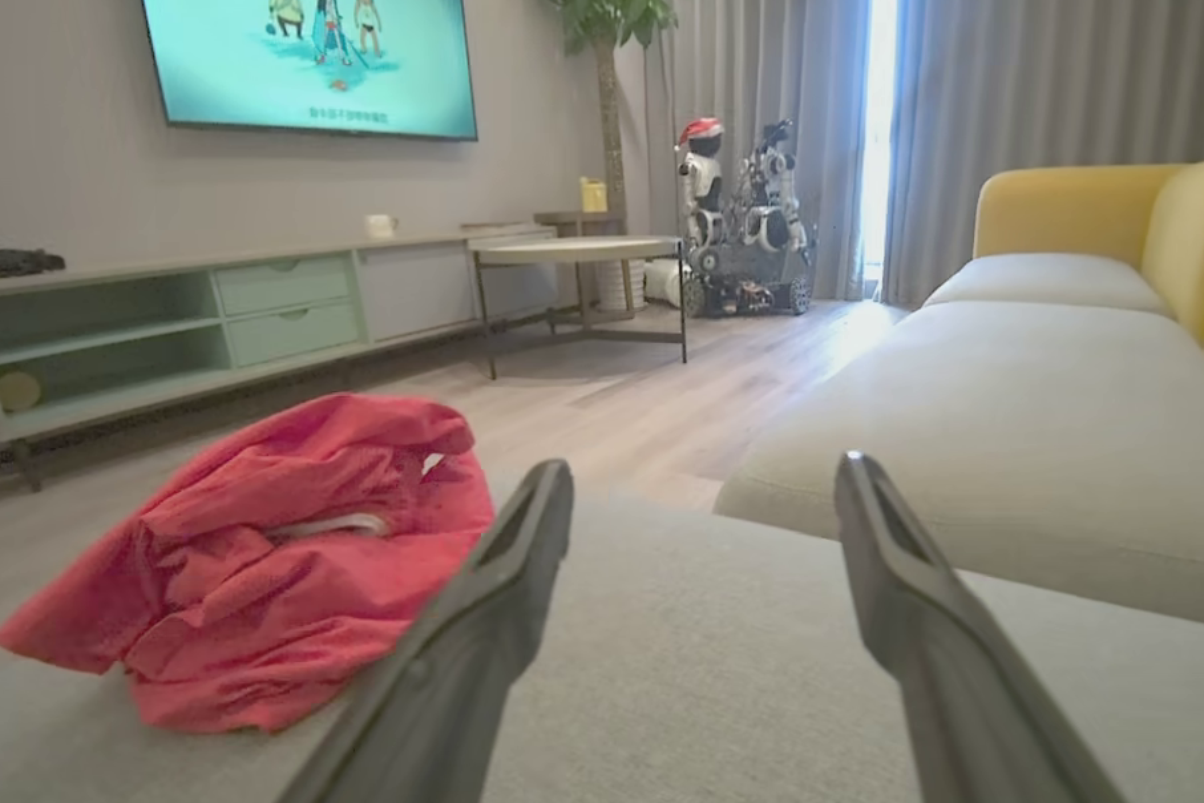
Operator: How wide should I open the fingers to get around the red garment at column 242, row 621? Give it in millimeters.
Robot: 140
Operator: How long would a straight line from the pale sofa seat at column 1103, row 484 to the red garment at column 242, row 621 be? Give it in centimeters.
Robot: 64.1
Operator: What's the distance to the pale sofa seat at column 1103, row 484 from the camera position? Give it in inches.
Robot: 22.7
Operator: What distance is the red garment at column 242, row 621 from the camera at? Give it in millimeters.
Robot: 317
